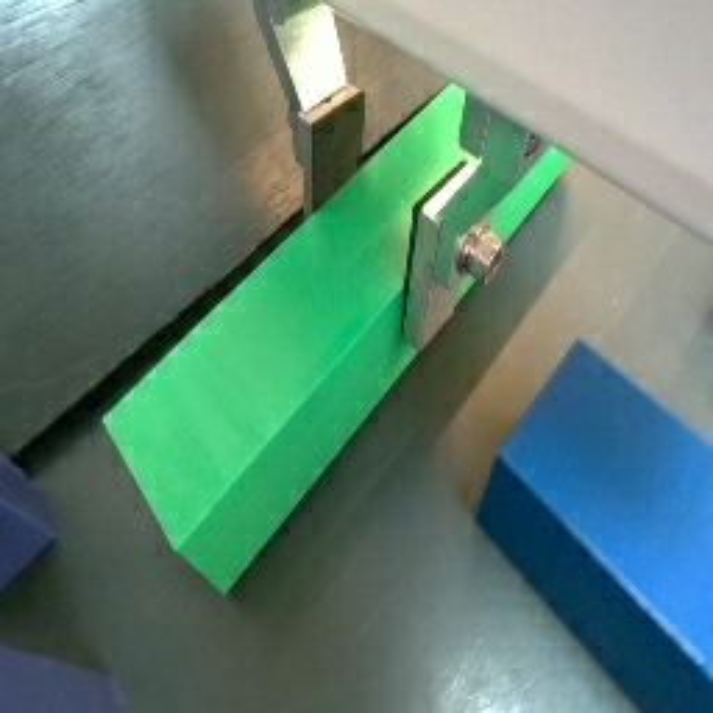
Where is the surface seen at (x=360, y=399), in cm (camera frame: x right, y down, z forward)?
(0.4, 1.0, 15.1)

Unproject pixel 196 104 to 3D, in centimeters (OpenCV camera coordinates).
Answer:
(-6.1, -7.7, 17.4)

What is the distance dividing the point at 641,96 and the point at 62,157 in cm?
17.5

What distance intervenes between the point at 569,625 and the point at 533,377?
0.063 m

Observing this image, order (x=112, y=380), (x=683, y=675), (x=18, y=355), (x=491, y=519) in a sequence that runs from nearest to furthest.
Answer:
(x=683, y=675) → (x=491, y=519) → (x=18, y=355) → (x=112, y=380)

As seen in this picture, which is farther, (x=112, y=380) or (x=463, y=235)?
(x=112, y=380)

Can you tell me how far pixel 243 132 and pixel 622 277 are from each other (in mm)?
162

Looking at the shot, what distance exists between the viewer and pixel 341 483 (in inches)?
5.76

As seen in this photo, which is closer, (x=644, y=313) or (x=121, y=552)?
(x=121, y=552)

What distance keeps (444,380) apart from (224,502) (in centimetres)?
8.5

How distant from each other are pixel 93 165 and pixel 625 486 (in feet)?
0.607

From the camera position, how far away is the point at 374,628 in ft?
0.414

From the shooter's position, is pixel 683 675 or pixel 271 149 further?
pixel 271 149

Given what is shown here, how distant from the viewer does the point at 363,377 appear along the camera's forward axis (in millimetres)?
145

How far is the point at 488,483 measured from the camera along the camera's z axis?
11.8cm

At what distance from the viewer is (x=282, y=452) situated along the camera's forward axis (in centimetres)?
12.6

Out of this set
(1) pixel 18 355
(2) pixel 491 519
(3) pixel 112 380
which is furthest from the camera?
(3) pixel 112 380

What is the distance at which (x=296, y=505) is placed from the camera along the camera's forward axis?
0.144 meters

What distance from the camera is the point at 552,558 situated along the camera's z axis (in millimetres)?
111

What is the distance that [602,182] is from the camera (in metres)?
0.201

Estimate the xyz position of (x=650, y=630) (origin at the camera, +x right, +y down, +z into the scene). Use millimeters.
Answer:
(65, 44, 93)

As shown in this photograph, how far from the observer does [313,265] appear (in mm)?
142

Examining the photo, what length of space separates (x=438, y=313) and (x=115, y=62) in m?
0.139
